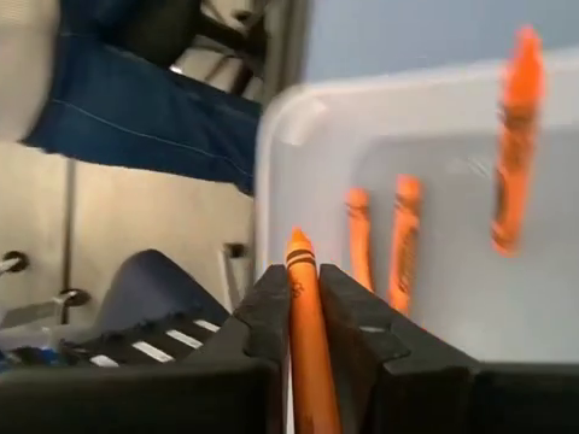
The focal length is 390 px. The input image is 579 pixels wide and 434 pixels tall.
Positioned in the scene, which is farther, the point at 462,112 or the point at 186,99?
the point at 186,99

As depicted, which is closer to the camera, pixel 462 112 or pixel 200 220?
pixel 462 112

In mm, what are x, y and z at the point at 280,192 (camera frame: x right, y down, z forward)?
(-4, -9, 143)

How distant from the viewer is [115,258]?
1577mm

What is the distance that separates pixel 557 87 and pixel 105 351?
0.388m

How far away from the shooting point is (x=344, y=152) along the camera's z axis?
18.5cm

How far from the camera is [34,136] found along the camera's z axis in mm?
578

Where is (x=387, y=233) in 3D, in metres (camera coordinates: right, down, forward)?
(0.044, 0.007, 0.180)

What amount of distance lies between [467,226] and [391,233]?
0.031 metres

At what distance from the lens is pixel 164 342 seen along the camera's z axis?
39.2 cm

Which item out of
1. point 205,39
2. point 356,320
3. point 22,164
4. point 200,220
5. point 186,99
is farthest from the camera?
point 22,164

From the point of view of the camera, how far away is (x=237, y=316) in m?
0.071

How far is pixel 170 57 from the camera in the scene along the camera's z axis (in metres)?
0.628

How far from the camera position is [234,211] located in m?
1.238

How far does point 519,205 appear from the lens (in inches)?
5.07

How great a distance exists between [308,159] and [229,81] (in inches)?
43.56

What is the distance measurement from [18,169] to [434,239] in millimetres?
2358

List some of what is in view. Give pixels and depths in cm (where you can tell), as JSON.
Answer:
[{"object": "clear tray", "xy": [285, 145]}, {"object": "orange crayon", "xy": [302, 326], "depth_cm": 8.6}]
